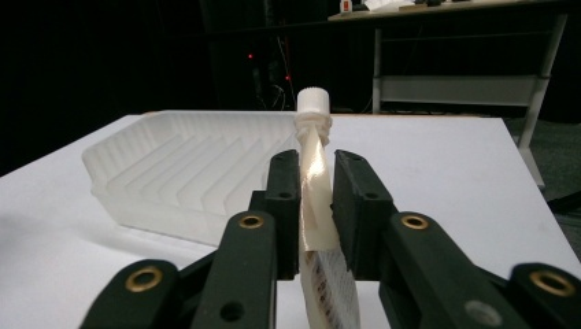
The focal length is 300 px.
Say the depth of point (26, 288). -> The depth is 0.289 m.
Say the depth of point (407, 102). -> The depth is 1.799 m.
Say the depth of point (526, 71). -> The depth is 1.526 m.
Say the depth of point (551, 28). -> The depth is 1.381 m.
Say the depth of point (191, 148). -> The depth is 0.365 m.
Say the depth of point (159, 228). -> The depth is 0.319 m.
